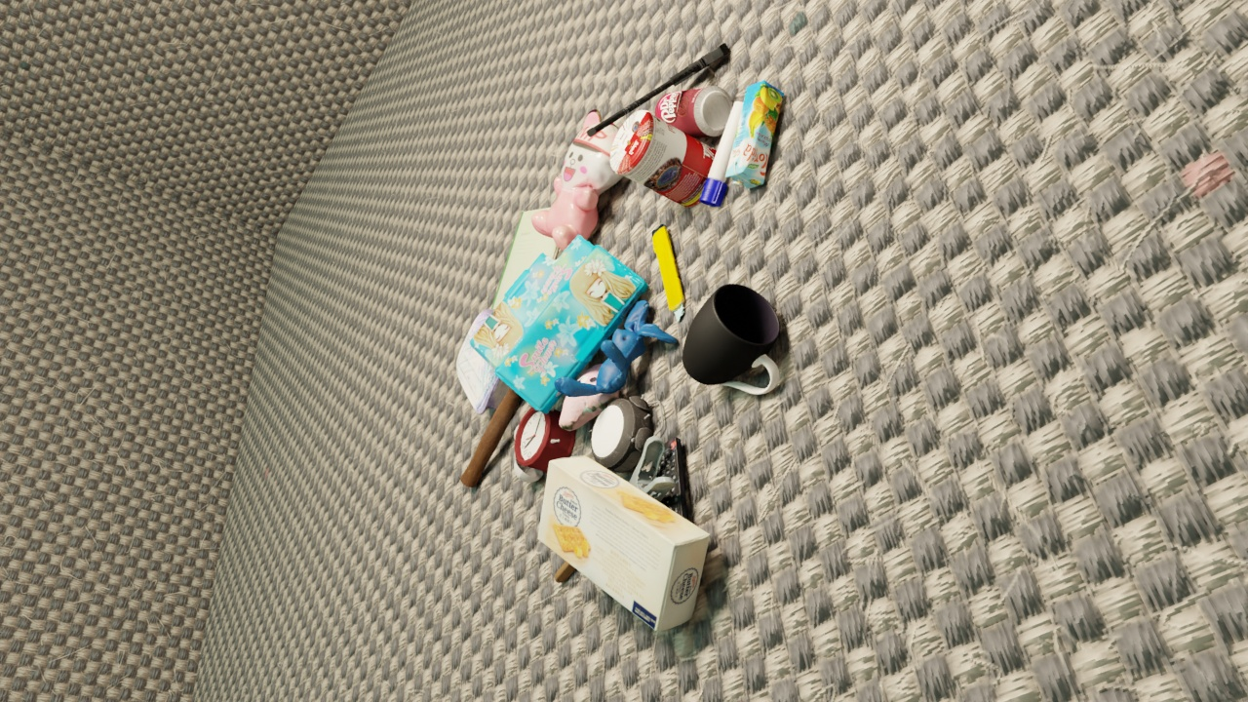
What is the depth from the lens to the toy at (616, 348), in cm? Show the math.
Edges: (554, 386), (649, 307)
Physical span across the view ≈ 15.7 cm
Span in pixels = sqrt((649 - 554)^2 + (386 - 307)^2) = 124 px
Focal length ≈ 890 px
Distance from the camera = focal length * physical span / span in pixels = 890 * 15.7 / 124 = 112.7 cm
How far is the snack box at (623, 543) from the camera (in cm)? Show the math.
Edges: (544, 488), (698, 590)
Physical span across the view ≈ 20.2 cm
Span in pixels = sqrt((698 - 544)^2 + (590 - 488)^2) = 185 px
Distance from the camera = focal length * physical span / span in pixels = 890 * 20.2 / 185 = 97.2 cm
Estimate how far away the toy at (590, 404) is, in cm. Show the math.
Edges: (604, 365), (559, 426)
Physical span across the view ≈ 10.1 cm
Span in pixels = sqrt((604 - 559)^2 + (426 - 365)^2) = 76 px
Distance from the camera = focal length * physical span / span in pixels = 890 * 10.1 / 76 = 118.3 cm
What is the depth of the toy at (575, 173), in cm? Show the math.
Edges: (617, 127), (556, 245)
Physical span across the view ≈ 20.5 cm
Span in pixels = sqrt((617 - 556)^2 + (245 - 127)^2) = 133 px
Distance from the camera = focal length * physical span / span in pixels = 890 * 20.5 / 133 = 137.2 cm
